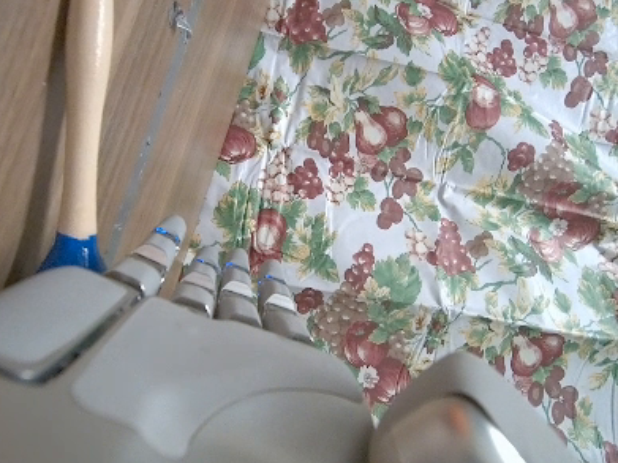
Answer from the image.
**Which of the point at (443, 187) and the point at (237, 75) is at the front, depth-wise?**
point at (237, 75)

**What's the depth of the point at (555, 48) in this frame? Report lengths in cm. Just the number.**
63.8

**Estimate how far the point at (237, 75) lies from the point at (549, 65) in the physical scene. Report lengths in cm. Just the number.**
54.9

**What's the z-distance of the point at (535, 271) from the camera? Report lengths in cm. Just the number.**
58.8

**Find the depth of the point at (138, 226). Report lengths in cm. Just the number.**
28.7

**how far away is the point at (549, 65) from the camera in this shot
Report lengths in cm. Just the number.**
63.5

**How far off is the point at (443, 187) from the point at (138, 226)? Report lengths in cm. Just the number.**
48.9

